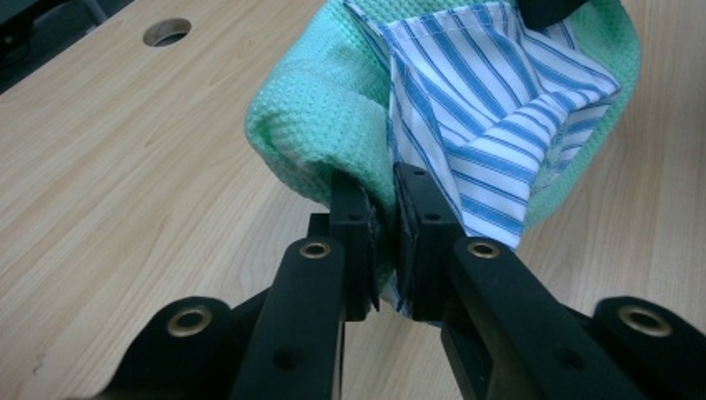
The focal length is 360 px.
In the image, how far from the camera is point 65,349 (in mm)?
200

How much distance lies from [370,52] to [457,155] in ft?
0.15

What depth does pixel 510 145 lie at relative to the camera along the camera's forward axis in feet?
0.38

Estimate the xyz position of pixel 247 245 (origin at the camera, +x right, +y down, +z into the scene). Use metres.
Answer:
(-0.066, 0.028, 0.224)

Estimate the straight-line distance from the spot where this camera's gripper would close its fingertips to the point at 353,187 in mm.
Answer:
21

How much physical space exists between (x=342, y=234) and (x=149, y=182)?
233 millimetres

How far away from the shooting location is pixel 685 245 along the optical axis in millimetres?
198

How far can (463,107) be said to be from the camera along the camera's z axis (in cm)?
12.7

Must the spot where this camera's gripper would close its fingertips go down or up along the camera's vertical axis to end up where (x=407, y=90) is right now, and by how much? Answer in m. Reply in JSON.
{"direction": "up", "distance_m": 0.038}

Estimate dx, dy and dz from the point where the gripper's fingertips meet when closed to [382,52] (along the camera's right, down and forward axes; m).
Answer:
(0.000, -0.052, 0.010)

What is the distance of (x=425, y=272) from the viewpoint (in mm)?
79

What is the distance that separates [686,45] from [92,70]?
0.52 metres

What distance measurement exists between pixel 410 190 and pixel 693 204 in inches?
8.69

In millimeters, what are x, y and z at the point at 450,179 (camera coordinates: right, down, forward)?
(31, -7, 114)

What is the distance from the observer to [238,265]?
21.7 centimetres

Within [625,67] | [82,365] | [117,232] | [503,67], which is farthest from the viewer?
[117,232]

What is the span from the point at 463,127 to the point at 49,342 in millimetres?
247

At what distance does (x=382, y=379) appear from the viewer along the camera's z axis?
17.6 cm

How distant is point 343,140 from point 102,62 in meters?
0.37

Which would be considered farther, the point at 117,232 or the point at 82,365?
the point at 117,232

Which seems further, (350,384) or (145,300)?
(145,300)

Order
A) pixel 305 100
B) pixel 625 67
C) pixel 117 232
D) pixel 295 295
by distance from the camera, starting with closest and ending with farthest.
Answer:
pixel 295 295 < pixel 305 100 < pixel 625 67 < pixel 117 232

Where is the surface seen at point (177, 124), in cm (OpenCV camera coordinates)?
(-14.2, -6.1, 29.0)

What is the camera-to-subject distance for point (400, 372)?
17.7 cm

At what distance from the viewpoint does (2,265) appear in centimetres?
23.3

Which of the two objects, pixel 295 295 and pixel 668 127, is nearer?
pixel 295 295

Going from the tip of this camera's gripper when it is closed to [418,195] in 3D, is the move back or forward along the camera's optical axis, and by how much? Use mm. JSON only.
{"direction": "back", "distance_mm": 23}
